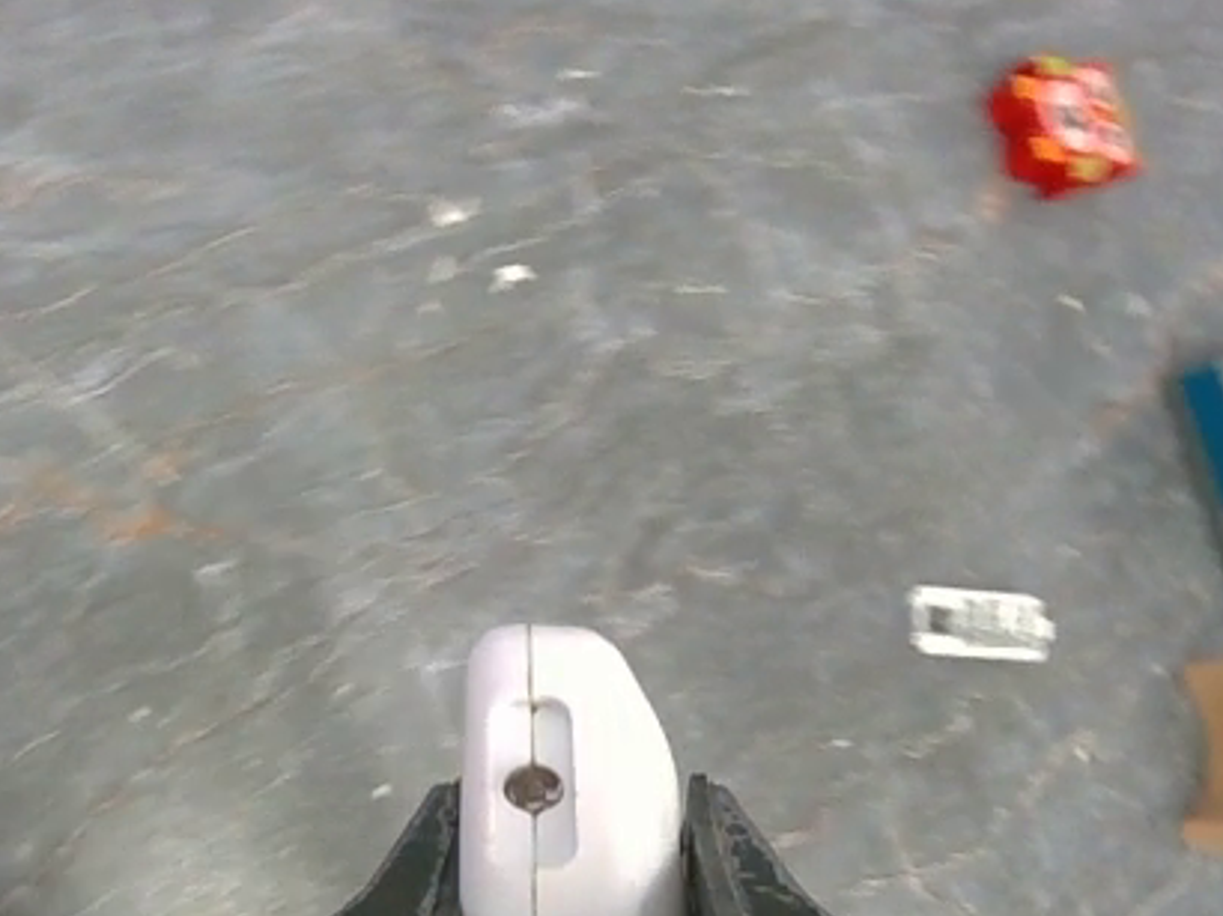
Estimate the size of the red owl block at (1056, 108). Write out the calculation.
Actual size ≈ 5.3 cm
Edges: (1043, 59), (1079, 188)
Size in the image = √((1079 − 1043)² + (188 − 59)²) = 134 px
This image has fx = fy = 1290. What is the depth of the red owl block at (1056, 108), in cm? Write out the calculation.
Depth = focal length × actual size ÷ size in the image = 1290 × 5.3 ÷ 134 = 51.0 cm
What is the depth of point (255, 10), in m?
0.34
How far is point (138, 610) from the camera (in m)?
0.30
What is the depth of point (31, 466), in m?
0.29
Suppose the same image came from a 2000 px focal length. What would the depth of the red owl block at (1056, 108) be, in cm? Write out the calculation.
Depth = focal length × actual size ÷ size in the image = 2000 × 5.3 ÷ 134 = 79.1 cm
